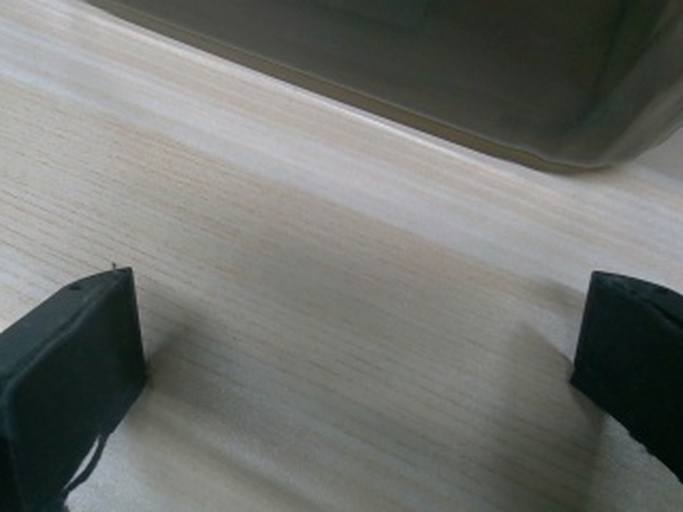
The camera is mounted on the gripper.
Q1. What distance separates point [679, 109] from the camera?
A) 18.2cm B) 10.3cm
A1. B)

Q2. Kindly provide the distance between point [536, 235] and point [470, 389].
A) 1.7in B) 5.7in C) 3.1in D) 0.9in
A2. A)

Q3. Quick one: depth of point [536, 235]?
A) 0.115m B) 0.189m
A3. A)

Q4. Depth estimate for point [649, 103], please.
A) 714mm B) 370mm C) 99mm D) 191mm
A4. C)

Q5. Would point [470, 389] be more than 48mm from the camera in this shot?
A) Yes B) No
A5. A)

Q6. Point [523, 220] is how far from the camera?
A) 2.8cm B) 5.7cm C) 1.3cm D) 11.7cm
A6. D)

